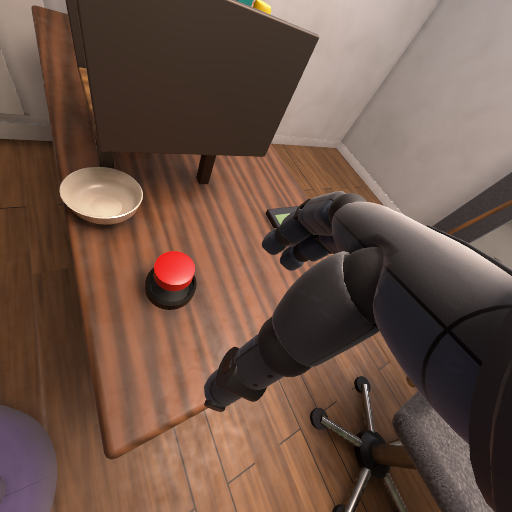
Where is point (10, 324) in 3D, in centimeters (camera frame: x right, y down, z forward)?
(-98.3, 27.4, 96.9)

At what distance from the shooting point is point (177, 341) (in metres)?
0.46

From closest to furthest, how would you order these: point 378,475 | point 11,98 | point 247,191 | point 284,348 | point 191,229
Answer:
point 284,348 → point 191,229 → point 247,191 → point 378,475 → point 11,98

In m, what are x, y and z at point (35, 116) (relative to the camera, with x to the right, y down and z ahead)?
(-1.250, -0.791, 1.372)

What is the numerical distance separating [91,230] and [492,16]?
9.704 feet

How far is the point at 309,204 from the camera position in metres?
0.14

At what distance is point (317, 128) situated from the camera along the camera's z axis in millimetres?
2621

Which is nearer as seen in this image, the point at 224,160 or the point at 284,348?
the point at 284,348

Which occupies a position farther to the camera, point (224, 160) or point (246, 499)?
point (246, 499)

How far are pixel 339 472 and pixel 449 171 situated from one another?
95.42 inches

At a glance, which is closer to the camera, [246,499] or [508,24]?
[246,499]

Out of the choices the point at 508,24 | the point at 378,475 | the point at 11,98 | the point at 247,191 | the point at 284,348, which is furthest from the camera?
the point at 508,24

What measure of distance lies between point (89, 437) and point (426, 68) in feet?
11.10

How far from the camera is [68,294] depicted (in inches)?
43.29

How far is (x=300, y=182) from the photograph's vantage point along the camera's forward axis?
230.8 cm

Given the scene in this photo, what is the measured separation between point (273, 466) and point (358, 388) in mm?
605

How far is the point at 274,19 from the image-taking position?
1.122 ft

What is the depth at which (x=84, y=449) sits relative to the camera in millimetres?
859

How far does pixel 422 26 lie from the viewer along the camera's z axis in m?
2.11

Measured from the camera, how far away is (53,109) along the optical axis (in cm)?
66.1

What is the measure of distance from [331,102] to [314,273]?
9.433 feet

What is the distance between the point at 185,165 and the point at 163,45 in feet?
1.41

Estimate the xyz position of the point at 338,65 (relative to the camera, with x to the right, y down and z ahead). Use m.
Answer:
(0.712, -1.645, 2.090)
